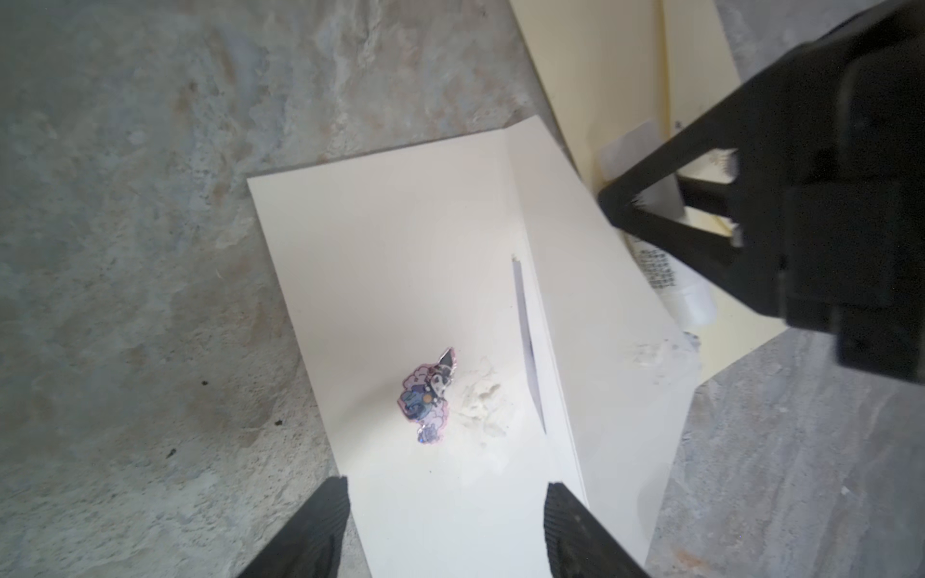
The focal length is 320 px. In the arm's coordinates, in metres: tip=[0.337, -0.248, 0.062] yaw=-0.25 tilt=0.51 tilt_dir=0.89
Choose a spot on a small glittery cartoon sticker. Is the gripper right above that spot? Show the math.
Small glittery cartoon sticker: pixel (422, 402)
Spot straight below the gripper: (416, 426)
Offset right in the picture ≈ 0.002 m
Offset up in the picture ≈ 0.011 m
Picture right, in the arm's axes = (cos(yaw), sin(yaw)) = (cos(-0.25), sin(-0.25)) = (0.969, -0.247)
Picture up, in the arm's axes = (-sin(yaw), cos(yaw)) = (0.247, 0.969)
Move = offset right × picture right + offset up × picture up = 0.002 × (0.969, -0.247) + 0.011 × (0.247, 0.969) = (0.005, 0.010) m
Goal = tip + move = (0.337, -0.248) + (0.005, 0.010) = (0.342, -0.238) m
Distance to move = √(0.005² + 0.010²) = 0.011 m
Lined up (within 0.02 m)? 0.011 < 0.02, so yes
